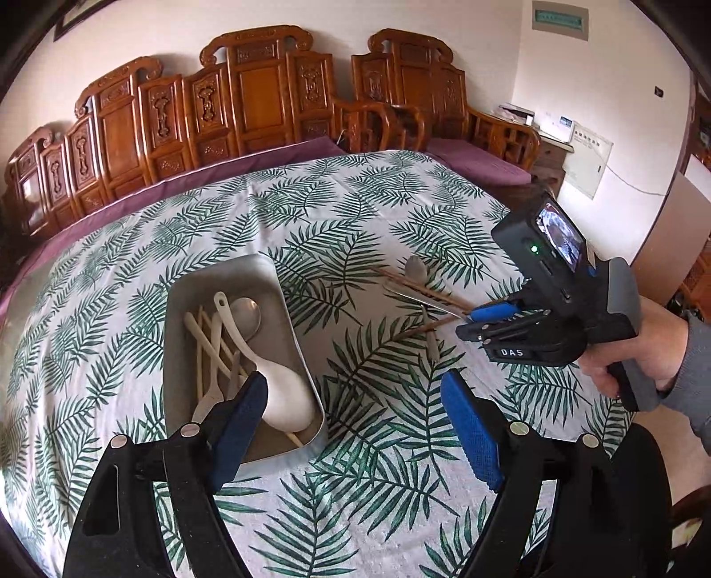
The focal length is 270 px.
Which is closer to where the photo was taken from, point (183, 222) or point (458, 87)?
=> Pretty sure it's point (183, 222).
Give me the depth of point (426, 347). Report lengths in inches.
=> Depth: 10.8 inches.
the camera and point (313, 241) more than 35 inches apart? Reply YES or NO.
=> NO
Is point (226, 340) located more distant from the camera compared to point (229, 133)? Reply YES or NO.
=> NO
